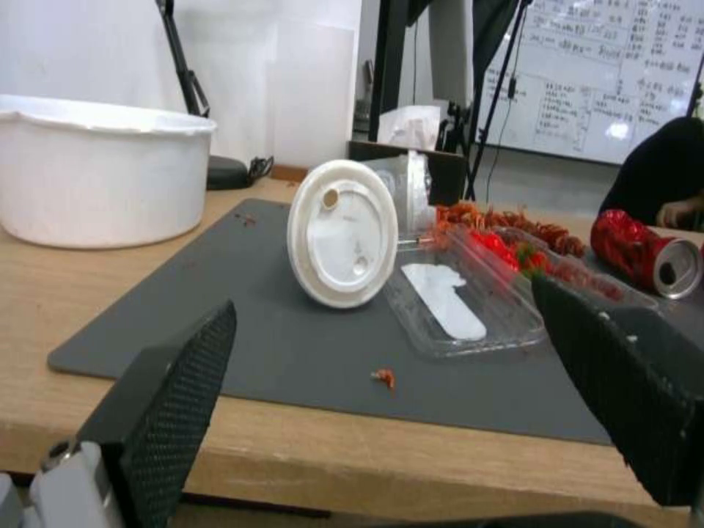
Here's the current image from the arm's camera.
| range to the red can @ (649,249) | 42 cm |
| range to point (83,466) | 6 cm |
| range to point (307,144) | 74 cm |
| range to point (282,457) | 17 cm |
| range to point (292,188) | 67 cm |
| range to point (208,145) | 41 cm |
